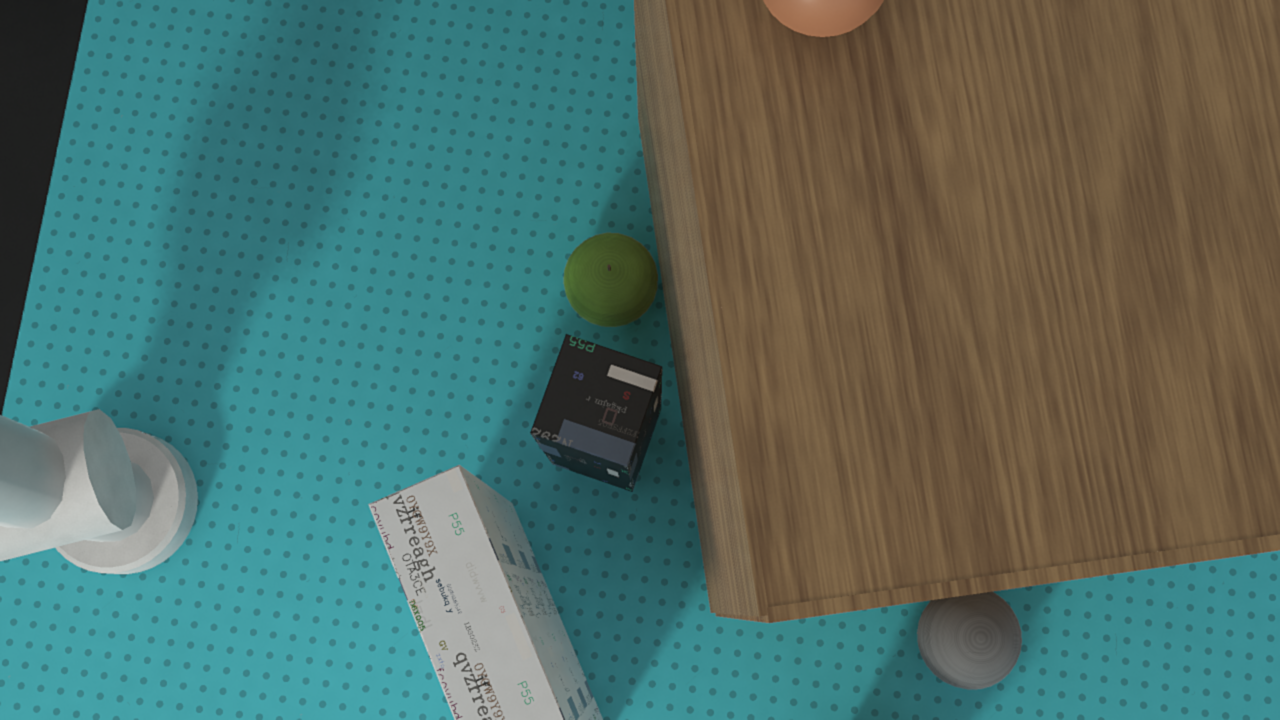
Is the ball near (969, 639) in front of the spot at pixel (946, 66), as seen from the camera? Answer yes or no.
No.
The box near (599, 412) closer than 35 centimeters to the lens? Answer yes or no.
No.
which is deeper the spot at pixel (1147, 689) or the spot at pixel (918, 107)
spot at pixel (1147, 689)
